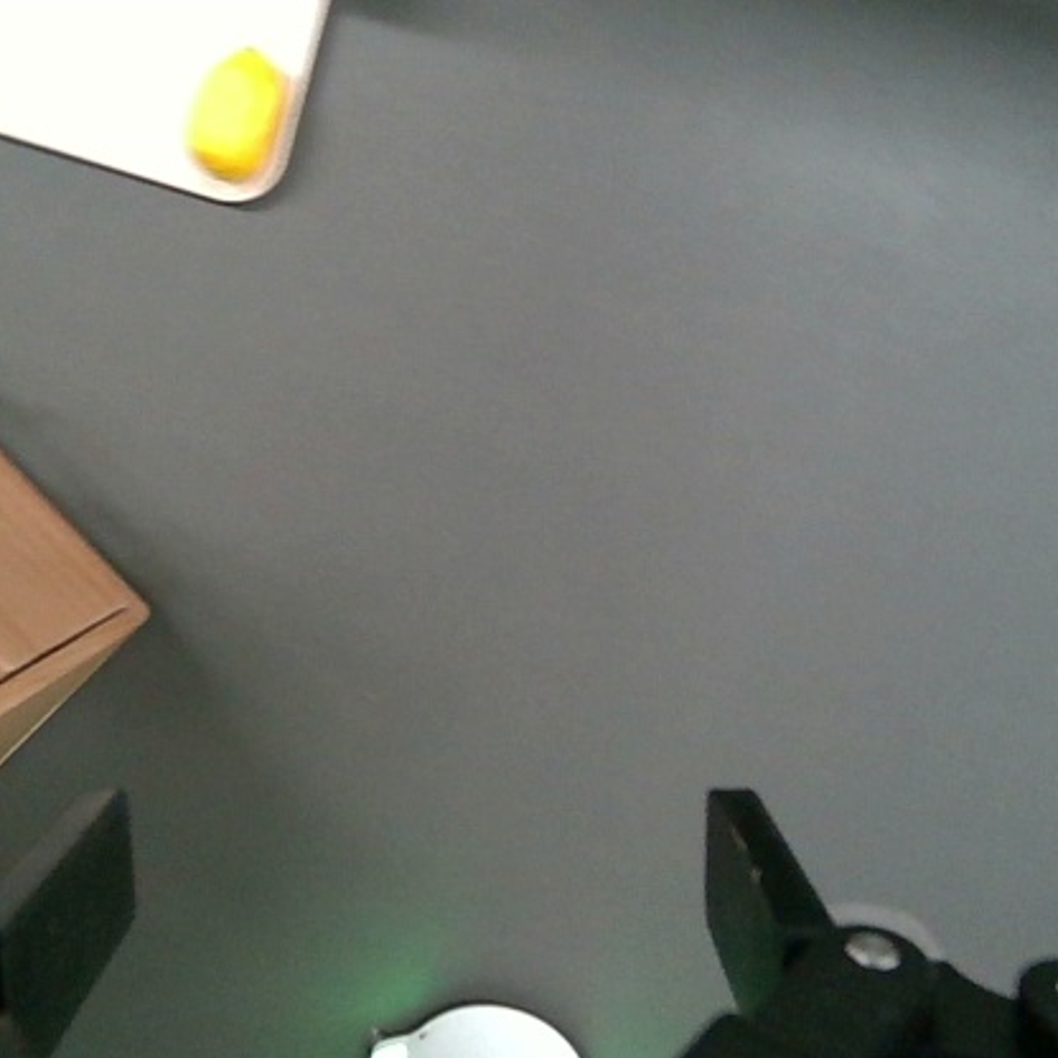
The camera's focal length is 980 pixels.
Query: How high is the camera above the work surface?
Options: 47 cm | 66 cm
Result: 66 cm
